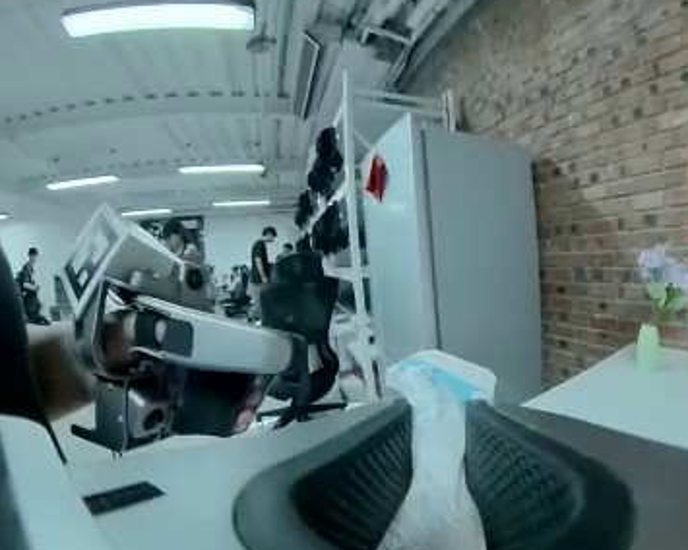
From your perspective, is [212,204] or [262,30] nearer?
[262,30]

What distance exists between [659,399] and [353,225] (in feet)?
4.332

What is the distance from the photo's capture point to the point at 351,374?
230.4cm

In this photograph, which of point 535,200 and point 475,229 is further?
point 535,200

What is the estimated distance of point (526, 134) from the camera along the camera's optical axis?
1073 mm

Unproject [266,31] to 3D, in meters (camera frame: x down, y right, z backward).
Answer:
(-1.936, -0.762, -2.026)

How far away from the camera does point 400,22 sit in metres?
1.593

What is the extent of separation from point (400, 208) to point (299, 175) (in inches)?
158.21

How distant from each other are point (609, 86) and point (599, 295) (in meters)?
0.808

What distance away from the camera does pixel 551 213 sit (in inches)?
39.56

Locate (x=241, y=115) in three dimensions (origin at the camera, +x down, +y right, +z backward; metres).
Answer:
(-1.763, -1.249, -3.148)

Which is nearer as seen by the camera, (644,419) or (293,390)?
(644,419)

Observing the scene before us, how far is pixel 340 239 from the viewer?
5.299 ft

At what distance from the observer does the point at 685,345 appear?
50.0cm

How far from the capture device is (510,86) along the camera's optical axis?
1.116 meters

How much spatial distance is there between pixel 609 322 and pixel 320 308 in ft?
5.033

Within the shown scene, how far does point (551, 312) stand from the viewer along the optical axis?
1.059m

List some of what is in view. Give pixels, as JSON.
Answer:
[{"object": "bottle", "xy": [438, 394]}]
